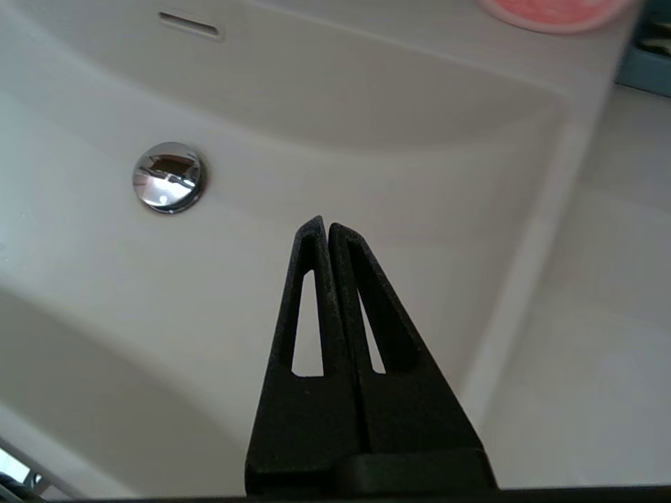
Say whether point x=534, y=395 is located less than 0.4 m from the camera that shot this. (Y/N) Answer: Y
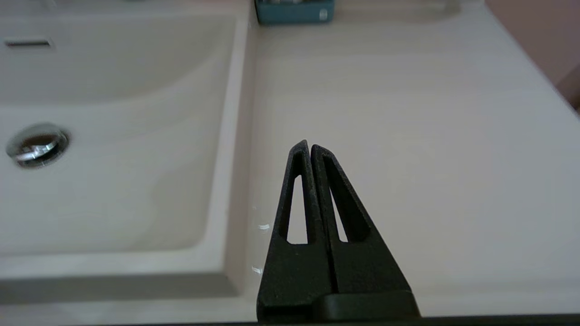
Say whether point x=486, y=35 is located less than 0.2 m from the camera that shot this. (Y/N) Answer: N
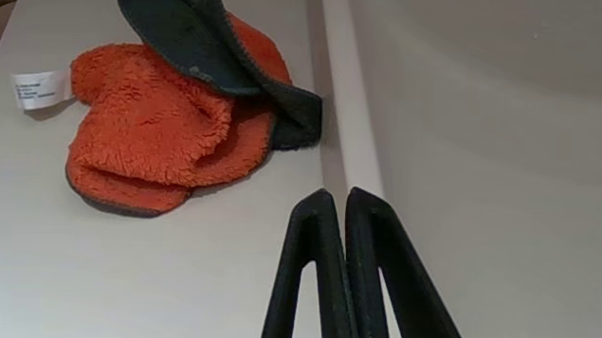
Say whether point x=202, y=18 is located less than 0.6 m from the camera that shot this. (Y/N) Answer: Y
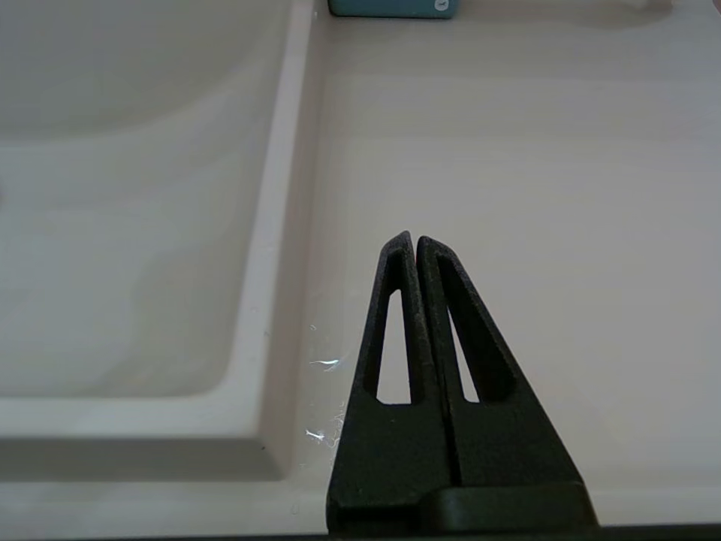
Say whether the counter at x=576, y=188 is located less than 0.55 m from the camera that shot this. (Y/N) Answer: Y
